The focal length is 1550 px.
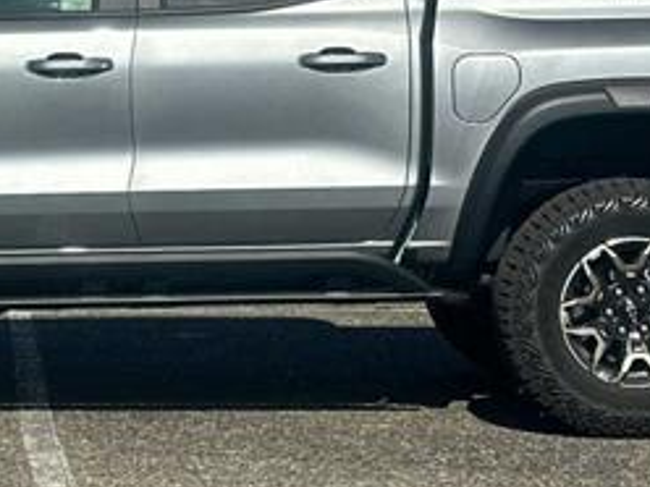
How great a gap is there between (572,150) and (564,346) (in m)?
0.75

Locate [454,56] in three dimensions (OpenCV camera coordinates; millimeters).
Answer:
(459, -666, 5569)

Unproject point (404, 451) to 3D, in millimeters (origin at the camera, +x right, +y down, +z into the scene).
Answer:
(272, 721, 5549)

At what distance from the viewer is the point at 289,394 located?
643 centimetres

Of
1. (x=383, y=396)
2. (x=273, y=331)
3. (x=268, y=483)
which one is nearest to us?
(x=268, y=483)

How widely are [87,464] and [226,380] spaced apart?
151 cm

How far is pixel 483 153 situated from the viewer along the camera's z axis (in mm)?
5600

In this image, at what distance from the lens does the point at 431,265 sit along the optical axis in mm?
5724

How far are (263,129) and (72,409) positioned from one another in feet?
4.51

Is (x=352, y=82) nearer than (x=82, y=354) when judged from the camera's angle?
Yes

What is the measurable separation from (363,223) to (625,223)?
3.00 feet

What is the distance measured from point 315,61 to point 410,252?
782 mm

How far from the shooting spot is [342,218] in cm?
559

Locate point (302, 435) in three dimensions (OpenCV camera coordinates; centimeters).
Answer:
(-8, 69, 571)

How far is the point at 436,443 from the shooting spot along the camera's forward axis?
223 inches

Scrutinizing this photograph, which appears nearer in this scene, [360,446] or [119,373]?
[360,446]

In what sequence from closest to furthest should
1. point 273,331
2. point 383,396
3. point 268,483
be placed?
point 268,483 < point 383,396 < point 273,331

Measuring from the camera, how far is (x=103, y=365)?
6.90 metres

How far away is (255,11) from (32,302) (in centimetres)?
131

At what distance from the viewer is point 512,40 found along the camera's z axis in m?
5.61

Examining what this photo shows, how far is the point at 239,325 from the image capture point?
320 inches

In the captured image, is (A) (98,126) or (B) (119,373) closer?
(A) (98,126)

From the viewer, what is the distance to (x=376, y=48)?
218 inches
